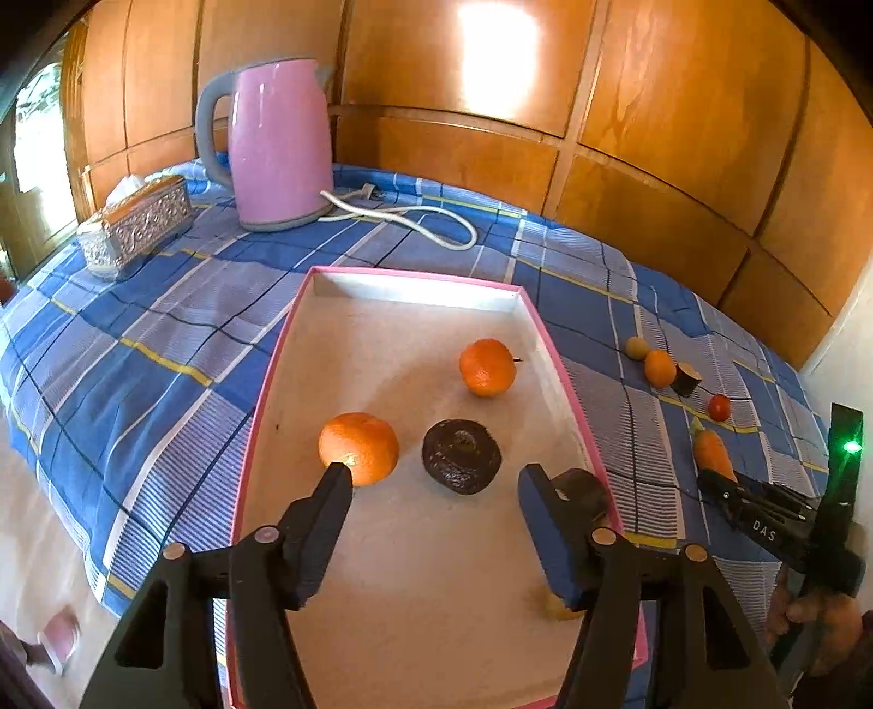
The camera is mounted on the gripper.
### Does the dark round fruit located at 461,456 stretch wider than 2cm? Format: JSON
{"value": true}

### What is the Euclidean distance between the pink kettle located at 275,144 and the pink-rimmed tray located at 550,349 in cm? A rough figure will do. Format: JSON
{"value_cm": 38}

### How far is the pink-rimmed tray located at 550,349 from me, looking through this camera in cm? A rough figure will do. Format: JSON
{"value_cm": 24}

